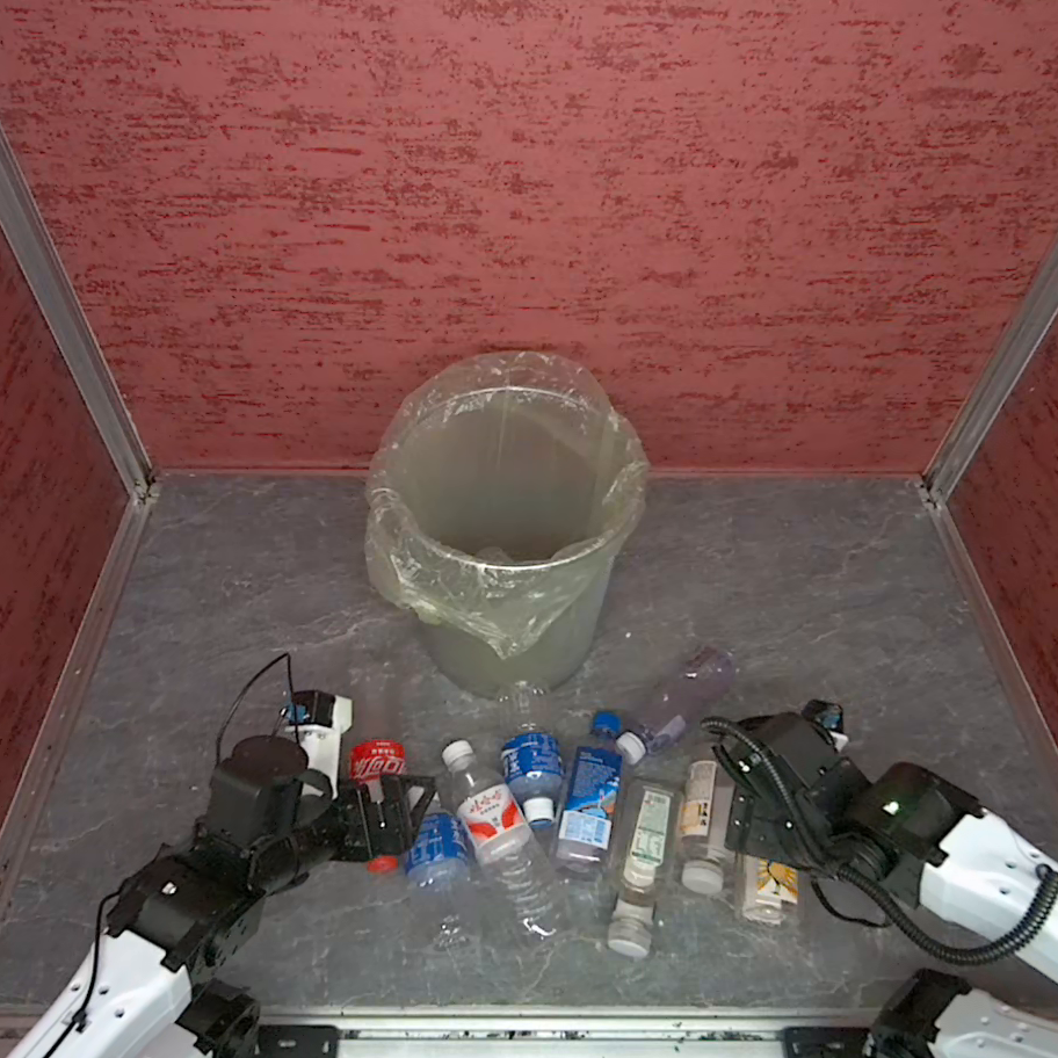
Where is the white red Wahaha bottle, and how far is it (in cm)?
(491, 817), 85.2 cm
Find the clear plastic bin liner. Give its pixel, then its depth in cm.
(499, 479), 100.6 cm
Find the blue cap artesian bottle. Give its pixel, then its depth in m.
(595, 775), 0.878 m
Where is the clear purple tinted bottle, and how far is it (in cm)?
(705, 680), 100.7 cm
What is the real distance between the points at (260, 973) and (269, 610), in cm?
44.3
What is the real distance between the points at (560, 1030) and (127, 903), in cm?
43.5
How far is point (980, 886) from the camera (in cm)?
51.5
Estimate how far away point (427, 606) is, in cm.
81.4
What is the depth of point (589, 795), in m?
0.862
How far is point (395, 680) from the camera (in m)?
1.011
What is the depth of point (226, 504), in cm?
121.1
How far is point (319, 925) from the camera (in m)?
0.846
